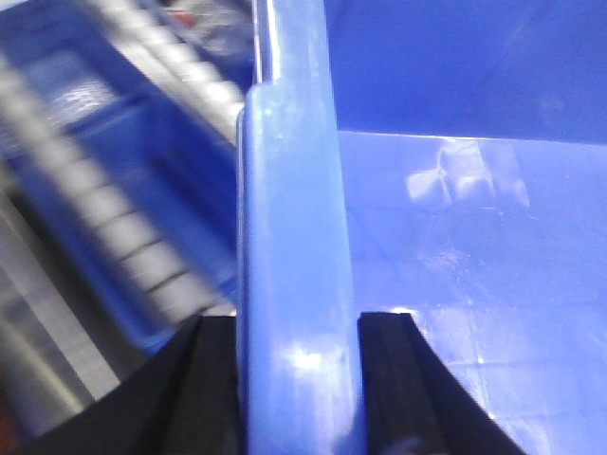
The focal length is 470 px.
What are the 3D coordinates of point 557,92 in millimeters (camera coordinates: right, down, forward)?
(167, -71, 296)

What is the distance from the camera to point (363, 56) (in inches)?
10.97

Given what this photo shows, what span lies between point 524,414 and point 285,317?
0.241 metres

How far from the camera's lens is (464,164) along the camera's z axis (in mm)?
316

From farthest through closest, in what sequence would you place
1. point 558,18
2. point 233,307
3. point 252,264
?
point 233,307
point 558,18
point 252,264

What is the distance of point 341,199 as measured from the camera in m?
0.104

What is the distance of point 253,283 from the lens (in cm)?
9.3

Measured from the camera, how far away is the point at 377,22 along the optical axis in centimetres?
25.8

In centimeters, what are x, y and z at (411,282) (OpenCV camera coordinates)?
(7.4, 4.7, 29.1)

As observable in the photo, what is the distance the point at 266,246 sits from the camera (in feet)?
0.314

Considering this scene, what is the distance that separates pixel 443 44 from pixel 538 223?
0.461ft

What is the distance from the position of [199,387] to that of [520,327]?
0.255 meters

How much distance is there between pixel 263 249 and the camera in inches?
3.75

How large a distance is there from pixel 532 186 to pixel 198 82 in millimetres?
329

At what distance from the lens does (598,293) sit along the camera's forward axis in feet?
1.021

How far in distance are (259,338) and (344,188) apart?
238mm

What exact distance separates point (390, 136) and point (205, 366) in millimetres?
262

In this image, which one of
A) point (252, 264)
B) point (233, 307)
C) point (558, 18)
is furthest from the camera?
point (233, 307)

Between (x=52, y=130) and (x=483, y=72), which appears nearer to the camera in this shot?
(x=483, y=72)

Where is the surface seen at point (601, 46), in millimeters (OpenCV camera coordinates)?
(142, -73, 216)

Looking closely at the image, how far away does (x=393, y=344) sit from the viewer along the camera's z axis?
0.304ft

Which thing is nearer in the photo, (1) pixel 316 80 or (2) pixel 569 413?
(1) pixel 316 80

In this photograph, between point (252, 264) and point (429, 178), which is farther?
point (429, 178)
